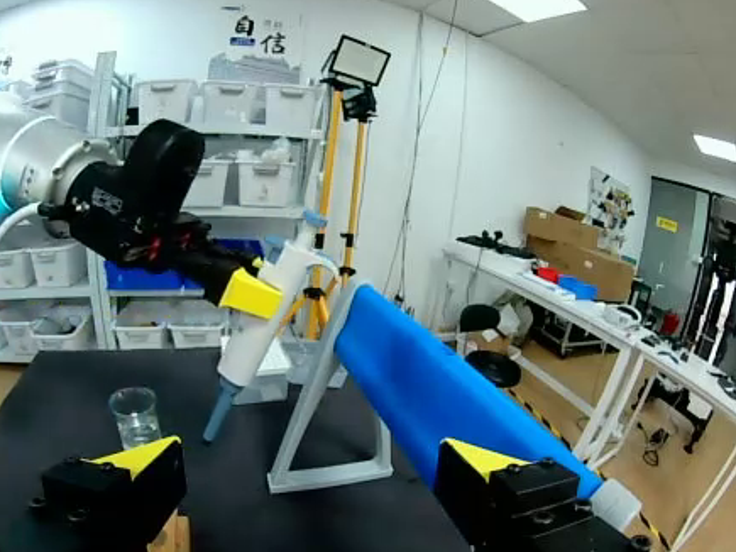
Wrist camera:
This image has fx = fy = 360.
depth offset point (455,317) relative to point (554,407) (m) = 1.005
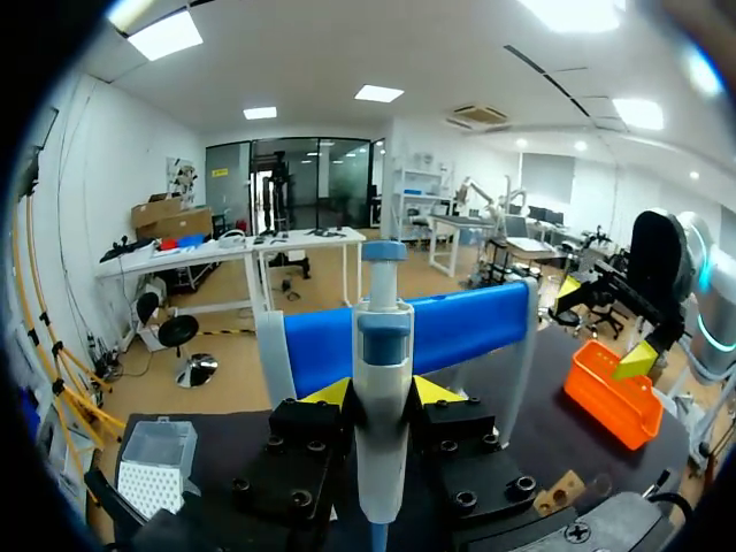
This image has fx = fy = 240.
depth offset point (407,114) relative to point (557,452) (m) = 3.474
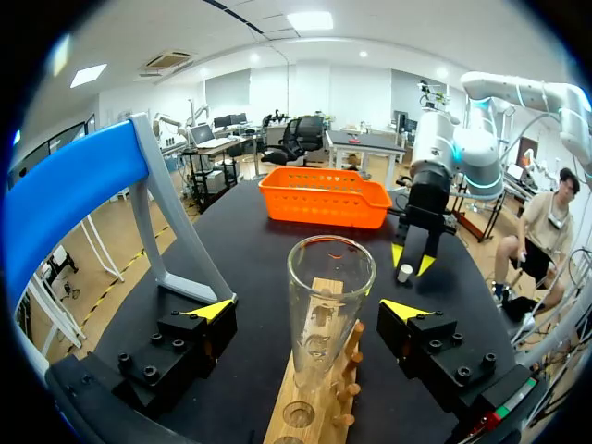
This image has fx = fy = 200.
depth offset point (218,119) relative to point (274,189) (m) = 4.252
